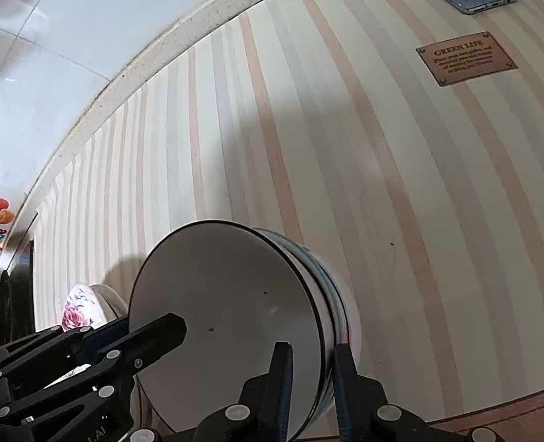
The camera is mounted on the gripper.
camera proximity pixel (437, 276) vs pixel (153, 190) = pixel (437, 276)
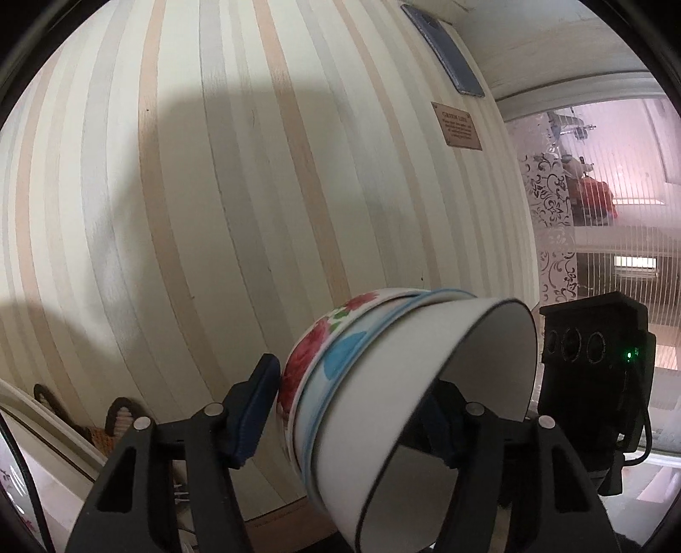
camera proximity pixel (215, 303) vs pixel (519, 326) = pixel (519, 326)
